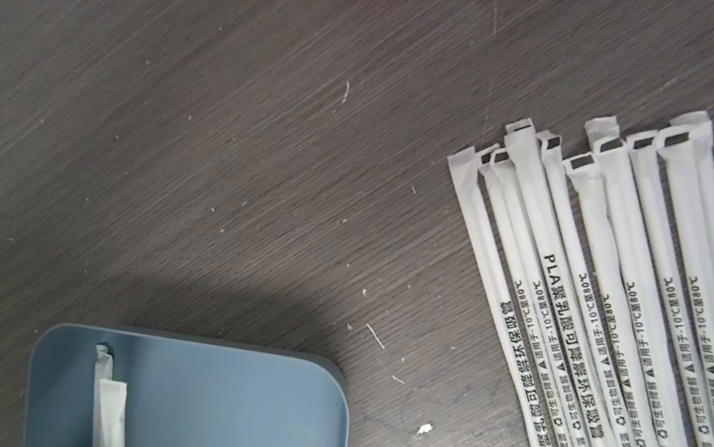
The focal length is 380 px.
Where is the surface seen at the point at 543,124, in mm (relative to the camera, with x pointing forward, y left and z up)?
(213, -100, 49)

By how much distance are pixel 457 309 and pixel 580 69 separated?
0.446 feet

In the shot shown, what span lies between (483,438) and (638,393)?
80mm

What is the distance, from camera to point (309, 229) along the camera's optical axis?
22.9 centimetres

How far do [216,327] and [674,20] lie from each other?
29.8cm

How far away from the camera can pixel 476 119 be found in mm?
219

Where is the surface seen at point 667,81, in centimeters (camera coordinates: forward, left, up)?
(20.5, -15.8, 6.7)

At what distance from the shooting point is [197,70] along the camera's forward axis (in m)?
0.25

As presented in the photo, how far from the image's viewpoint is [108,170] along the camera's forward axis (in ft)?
0.84

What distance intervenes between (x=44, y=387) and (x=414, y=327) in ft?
0.70

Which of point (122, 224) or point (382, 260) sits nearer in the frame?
point (382, 260)

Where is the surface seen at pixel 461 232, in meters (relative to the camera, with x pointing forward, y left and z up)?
(0.216, -0.058, -0.006)

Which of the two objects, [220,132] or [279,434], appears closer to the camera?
[279,434]

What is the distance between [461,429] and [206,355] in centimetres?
15.8

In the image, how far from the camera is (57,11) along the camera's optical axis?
0.27 m

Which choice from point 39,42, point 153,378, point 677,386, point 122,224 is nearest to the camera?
point 677,386

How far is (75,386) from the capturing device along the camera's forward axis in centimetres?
21.9

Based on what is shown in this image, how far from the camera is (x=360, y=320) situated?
0.22m

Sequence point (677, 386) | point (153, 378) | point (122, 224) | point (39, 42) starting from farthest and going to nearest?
1. point (39, 42)
2. point (122, 224)
3. point (153, 378)
4. point (677, 386)

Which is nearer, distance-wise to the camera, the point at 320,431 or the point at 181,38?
the point at 320,431

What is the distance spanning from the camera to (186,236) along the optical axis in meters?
0.24

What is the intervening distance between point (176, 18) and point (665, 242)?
12.19 inches

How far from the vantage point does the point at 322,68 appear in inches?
9.26
